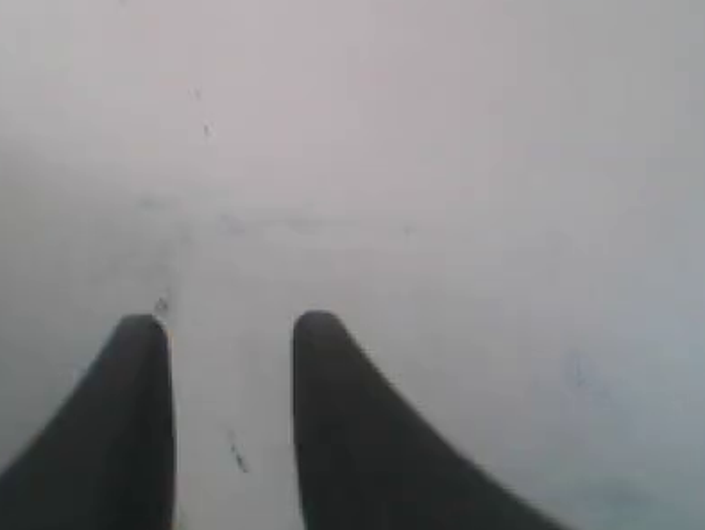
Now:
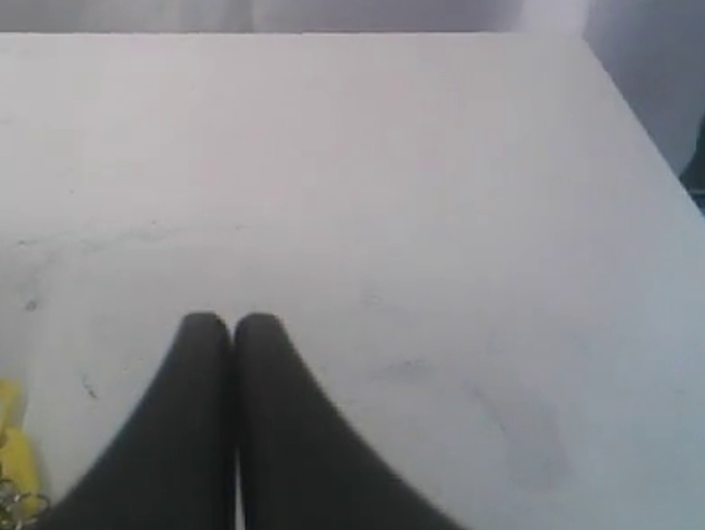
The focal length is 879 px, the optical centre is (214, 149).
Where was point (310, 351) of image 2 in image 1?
[499, 437]
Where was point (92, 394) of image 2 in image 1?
[235, 457]
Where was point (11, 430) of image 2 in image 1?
hidden
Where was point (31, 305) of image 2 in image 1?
[159, 304]
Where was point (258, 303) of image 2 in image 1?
[435, 350]
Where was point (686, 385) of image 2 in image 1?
out of view
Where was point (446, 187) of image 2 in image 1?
[663, 205]
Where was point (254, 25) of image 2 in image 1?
out of view
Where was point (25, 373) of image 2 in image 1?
hidden
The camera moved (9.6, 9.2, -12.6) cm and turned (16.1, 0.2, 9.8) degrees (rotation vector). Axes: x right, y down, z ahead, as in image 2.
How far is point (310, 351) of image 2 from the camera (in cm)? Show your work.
Same point in image 1: (499, 437)
Lens distortion: small
Without the rotation = (499, 437) rotated by (-16.1, -0.2, -9.8) degrees = (609, 681)
Disparity in y = 681 - 351 = 330 px
Pixels from centre = 681 - 149 = 532 px
Depth = (focal length · move down - pixels from centre · move ahead) / disparity = (879 · 9.2 - 532 · (-12.6)) / 330 = (8086.8 - (-6703.2)) / 330 = 14790 / 330 = 44.8 cm
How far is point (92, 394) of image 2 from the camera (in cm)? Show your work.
Same point in image 1: (235, 457)
Lens distortion: small
Without the rotation = (235, 457) rotated by (-16.1, -0.2, -9.8) degrees = (319, 763)
Disparity in y = 763 - 394 = 369 px
Pixels from centre = 763 - 149 = 614 px
Depth = (focal length · move down - pixels from centre · move ahead) / disparity = (879 · 9.2 - 614 · (-12.6)) / 369 = (8086.8 - (-7736.4)) / 369 = 15823.2 / 369 = 42.9 cm
